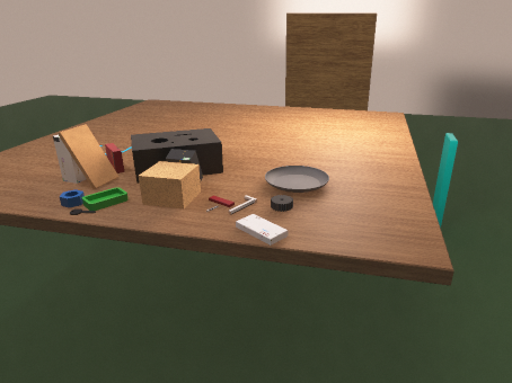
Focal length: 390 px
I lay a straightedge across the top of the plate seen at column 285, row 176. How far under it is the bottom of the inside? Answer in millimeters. 16 mm
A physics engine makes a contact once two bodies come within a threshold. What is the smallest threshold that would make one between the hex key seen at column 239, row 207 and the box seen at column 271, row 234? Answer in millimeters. 42 mm
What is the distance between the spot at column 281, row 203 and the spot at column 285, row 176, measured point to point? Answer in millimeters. 172 mm
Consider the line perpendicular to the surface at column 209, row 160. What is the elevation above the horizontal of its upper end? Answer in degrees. 0 deg
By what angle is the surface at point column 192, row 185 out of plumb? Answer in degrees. 0 deg
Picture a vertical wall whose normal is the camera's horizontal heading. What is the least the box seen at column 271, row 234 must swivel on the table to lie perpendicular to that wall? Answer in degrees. 43 deg
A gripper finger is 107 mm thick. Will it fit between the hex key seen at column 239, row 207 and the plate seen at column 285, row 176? No
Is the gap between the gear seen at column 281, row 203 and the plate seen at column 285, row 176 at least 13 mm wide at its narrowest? Yes
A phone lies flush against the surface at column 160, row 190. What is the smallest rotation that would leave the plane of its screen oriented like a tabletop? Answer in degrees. 90 deg
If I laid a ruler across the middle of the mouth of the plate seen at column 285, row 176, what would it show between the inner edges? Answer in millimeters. 141 mm
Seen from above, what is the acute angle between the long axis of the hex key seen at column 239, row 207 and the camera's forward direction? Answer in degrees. 42 deg
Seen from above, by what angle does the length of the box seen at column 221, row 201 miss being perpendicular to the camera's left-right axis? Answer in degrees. 52 deg
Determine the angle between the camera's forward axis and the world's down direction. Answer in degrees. 66 deg
